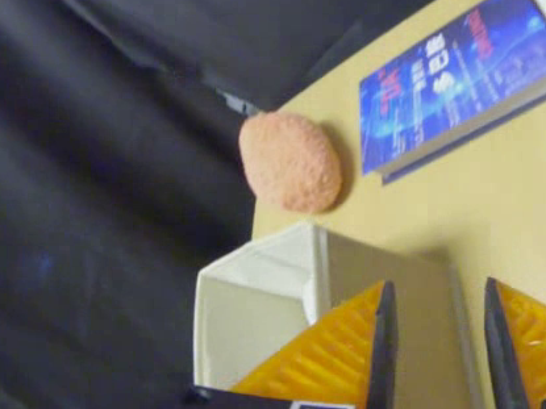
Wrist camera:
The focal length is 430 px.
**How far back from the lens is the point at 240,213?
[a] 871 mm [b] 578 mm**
[a] 871 mm

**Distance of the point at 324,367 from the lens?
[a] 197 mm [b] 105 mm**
[b] 105 mm

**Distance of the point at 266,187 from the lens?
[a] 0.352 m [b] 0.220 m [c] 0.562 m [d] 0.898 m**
[c] 0.562 m

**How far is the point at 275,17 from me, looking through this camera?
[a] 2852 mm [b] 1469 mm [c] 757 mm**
[c] 757 mm

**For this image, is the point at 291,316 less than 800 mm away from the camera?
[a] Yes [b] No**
[a] Yes

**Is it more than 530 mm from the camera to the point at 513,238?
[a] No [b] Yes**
[a] No

